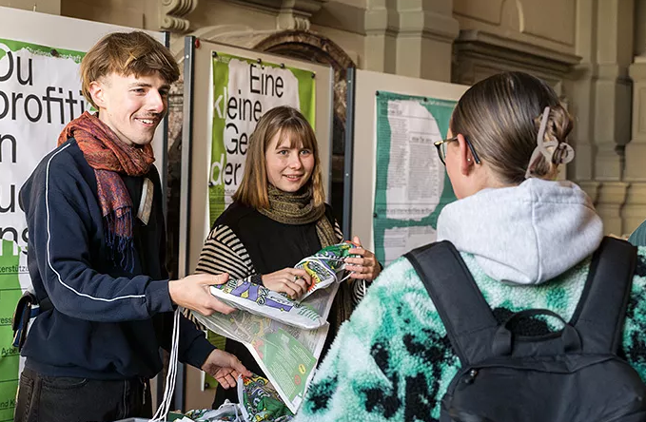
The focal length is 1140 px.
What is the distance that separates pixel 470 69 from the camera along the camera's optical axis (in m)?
8.21

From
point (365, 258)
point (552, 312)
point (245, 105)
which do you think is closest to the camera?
point (552, 312)

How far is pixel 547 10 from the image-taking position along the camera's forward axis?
9.44m

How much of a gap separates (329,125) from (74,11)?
1223 millimetres

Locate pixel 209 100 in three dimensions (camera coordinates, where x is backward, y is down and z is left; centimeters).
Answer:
(-421, -41, 42)

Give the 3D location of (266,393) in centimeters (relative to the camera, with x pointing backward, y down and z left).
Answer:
(-260, 42, 13)

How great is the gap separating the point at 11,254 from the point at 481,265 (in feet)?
7.47

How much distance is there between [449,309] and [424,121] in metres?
4.22

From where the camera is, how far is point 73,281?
242 cm

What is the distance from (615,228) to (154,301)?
804cm

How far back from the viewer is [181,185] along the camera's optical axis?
415 cm

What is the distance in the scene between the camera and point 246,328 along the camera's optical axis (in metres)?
2.59

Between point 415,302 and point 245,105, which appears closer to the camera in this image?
point 415,302

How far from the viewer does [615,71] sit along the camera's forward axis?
1002 cm

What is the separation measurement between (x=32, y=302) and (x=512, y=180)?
1452mm

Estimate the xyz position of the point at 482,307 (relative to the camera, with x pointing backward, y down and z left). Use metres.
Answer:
(-1.46, 0.12, -0.20)

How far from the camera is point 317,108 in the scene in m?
4.96

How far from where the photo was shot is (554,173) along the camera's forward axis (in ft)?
5.46

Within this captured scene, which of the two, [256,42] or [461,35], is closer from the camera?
[256,42]

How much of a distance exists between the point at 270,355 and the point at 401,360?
117 centimetres

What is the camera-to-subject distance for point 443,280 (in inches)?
58.2

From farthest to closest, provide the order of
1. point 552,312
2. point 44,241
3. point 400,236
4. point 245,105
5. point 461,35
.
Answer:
point 461,35 → point 400,236 → point 245,105 → point 44,241 → point 552,312

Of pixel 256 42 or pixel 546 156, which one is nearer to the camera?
pixel 546 156
